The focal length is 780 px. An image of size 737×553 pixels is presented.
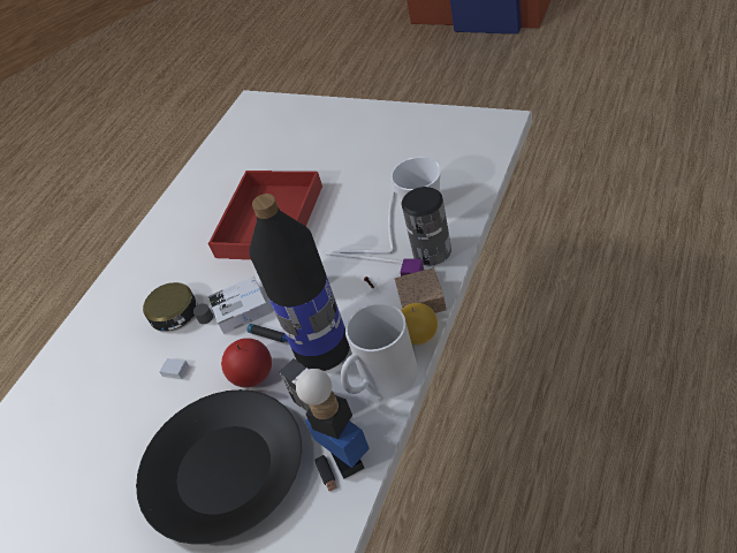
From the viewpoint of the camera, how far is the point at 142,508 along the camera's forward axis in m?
1.062

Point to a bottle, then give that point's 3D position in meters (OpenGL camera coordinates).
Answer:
(297,286), at (-0.095, -0.013, -1.050)

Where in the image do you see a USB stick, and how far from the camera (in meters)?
[326, 472], 1.060 meters

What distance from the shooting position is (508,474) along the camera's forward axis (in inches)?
72.31

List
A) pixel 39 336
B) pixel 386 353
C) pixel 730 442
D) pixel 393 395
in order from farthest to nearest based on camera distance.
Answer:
pixel 39 336 → pixel 730 442 → pixel 393 395 → pixel 386 353

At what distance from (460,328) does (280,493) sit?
1188mm

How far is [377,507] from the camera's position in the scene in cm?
103.1

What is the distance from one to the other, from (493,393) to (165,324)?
0.988 m

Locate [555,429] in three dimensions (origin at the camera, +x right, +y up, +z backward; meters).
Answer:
(0.458, -0.374, -1.890)

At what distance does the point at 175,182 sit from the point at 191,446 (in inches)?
25.13

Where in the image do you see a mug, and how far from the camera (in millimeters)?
[381, 364], 1072 millimeters

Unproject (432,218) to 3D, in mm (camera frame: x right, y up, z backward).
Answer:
(100, 91, -1211)

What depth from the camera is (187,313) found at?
51.15 inches

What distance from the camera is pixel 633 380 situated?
1936mm

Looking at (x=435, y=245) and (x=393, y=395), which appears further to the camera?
(x=435, y=245)

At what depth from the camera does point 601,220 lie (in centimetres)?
232.5

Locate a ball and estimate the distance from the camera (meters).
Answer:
(313, 386), 0.959 meters

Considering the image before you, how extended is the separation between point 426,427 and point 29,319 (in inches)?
54.35

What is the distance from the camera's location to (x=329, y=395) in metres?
0.995

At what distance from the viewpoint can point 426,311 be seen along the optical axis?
115.4 centimetres

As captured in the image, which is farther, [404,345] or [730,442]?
[730,442]
